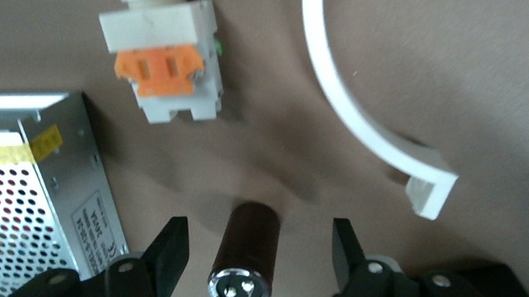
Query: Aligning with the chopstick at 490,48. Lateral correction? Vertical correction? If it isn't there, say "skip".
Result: skip
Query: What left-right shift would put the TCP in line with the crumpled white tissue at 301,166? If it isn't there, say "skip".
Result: skip
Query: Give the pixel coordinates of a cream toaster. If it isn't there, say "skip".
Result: skip
Query: Give a pixel on the capacitor, and its distance along the optical axis in mm. If it isn't there, say "skip".
Result: 244,267, 149mm
